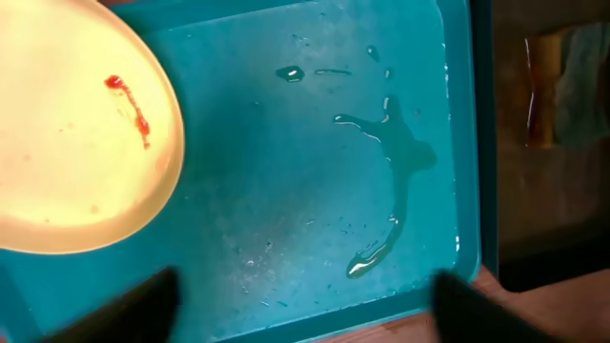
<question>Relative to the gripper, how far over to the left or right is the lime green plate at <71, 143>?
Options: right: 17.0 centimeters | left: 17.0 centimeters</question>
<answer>left: 17.0 centimeters</answer>
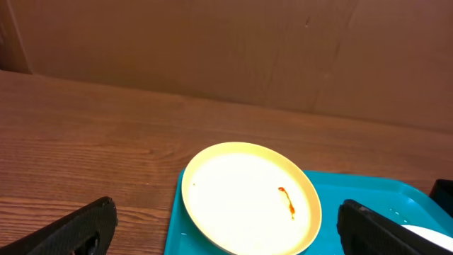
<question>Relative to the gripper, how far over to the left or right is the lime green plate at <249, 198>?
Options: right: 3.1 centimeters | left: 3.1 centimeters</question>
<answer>right: 3.1 centimeters</answer>
